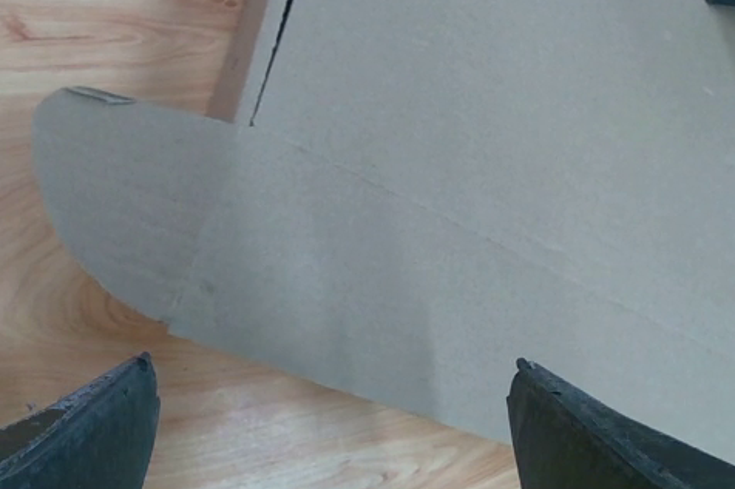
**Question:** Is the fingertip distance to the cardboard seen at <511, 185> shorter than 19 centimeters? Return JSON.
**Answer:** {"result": true}

